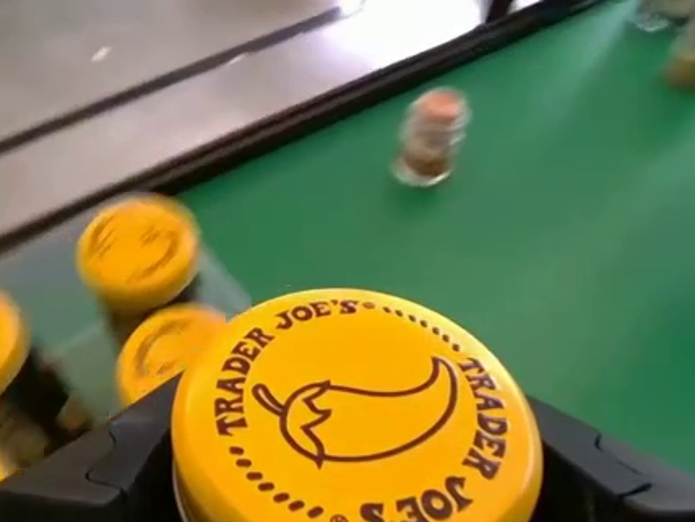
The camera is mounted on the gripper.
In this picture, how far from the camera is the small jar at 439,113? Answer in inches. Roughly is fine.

Approximately 14 inches.

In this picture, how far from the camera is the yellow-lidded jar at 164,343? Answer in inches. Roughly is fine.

Approximately 8 inches.

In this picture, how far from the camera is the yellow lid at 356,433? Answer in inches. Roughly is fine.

Approximately 3 inches.

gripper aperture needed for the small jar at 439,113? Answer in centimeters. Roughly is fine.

About 4 centimeters, judging by the image.

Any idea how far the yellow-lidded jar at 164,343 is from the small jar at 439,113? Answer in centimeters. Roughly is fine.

26 centimeters or so.

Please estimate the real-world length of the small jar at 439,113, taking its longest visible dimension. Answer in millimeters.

Roughly 71 millimeters.

